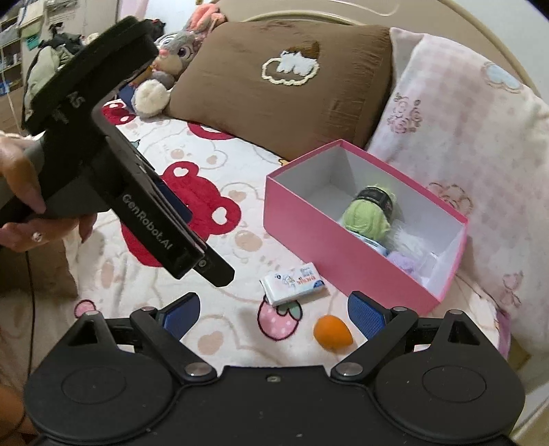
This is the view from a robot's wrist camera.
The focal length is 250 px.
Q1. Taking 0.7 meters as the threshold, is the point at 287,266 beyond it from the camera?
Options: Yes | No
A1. No

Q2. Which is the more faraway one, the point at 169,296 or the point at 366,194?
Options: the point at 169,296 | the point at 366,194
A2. the point at 366,194

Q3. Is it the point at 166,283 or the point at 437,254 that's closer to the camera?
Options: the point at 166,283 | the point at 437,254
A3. the point at 166,283

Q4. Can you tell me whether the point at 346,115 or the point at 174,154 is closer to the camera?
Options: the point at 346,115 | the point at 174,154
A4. the point at 346,115

